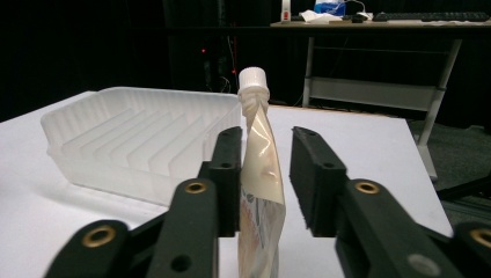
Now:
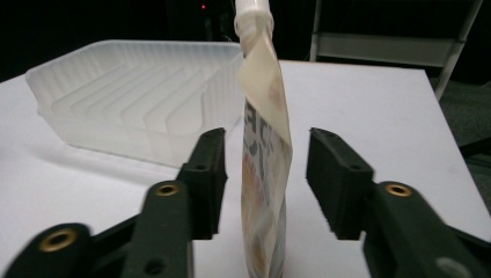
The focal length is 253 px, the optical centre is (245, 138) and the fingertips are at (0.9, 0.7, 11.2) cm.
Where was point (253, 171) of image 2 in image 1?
[250, 216]
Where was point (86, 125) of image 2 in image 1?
[92, 166]
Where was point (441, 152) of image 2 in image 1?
[422, 198]
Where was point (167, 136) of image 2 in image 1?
[169, 178]
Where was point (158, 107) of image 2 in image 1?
[161, 151]
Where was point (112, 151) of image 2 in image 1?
[115, 190]
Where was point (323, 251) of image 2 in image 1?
out of view
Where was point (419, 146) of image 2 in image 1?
[402, 192]
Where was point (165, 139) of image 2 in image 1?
[166, 182]
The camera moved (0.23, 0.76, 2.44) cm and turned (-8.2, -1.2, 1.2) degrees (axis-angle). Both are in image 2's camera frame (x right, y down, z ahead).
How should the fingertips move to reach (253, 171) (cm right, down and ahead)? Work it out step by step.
Match in image 1: (250, 216)
Lens distortion: small
Corrected for the turn = (250, 216) rotated by (8.2, 1.2, -1.2) degrees = (256, 178)
Parallax in y = 178 - 171 = 7 px, too small to triangulate
Estimated depth ≈ 9.8 cm
Right of the camera = (x - centre x) * depth / focal length = (253 - 245) * 9.8 / 253 = 0.3 cm
Down from the camera = (y - centre y) * depth / focal length = (171 - 138) * 9.8 / 253 = 1.3 cm
From the fingertips = (right, down, depth) - fingertips = (0.3, 1.3, 9.8) - (0.9, 0.7, 11.2) = (-0.6, 0.6, -1.4) cm
Between the fingers? yes
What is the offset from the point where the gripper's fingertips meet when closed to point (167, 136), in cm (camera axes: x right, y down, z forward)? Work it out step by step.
Match in image 1: (169, 178)
Lens distortion: small
Corrected for the turn = (169, 178) rotated by (8.2, 1.2, -1.2) degrees = (176, 143)
Parallax in x = 176 - 167 = 9 px, too small to triangulate
Estimated depth ≈ 23.7 cm
Right of the camera = (x - centre x) * depth / focal length = (167 - 245) * 23.7 / 253 = -7.3 cm
Down from the camera = (y - centre y) * depth / focal length = (136 - 138) * 23.7 / 253 = -0.2 cm
From the fingertips = (right, down, depth) - fingertips = (-7.3, -0.2, 23.7) - (0.9, 0.7, 11.2) = (-8.2, -0.9, 12.5) cm
Between the fingers? no
